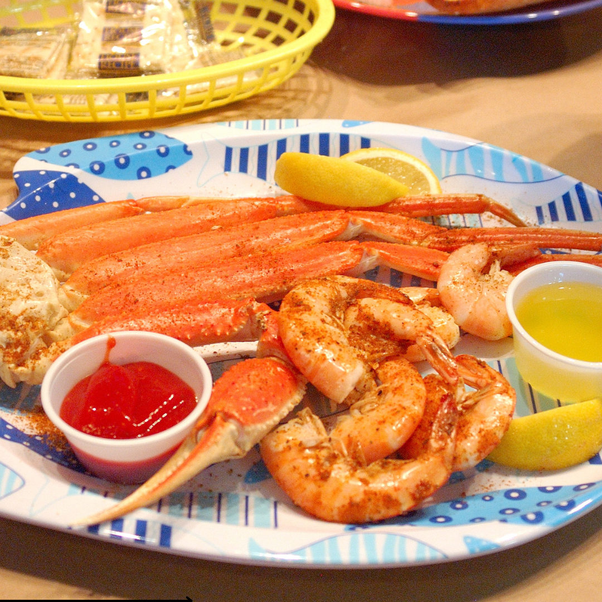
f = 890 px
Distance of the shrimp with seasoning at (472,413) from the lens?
33.7 cm
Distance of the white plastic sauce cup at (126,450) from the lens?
30.9 cm
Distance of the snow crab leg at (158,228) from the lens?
41.1 cm
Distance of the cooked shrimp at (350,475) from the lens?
31.5 cm
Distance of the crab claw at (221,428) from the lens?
31.2 cm
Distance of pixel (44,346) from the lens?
35.4 cm
